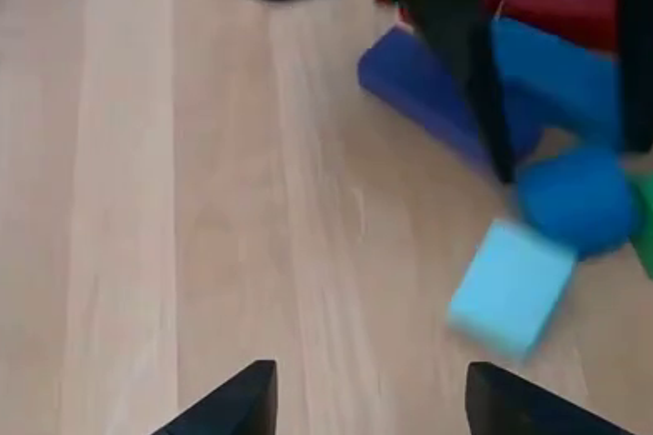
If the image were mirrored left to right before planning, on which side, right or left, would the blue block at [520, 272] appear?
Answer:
left
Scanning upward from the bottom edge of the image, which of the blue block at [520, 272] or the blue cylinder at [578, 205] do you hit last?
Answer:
the blue cylinder
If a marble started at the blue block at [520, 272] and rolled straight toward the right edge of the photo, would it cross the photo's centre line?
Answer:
no
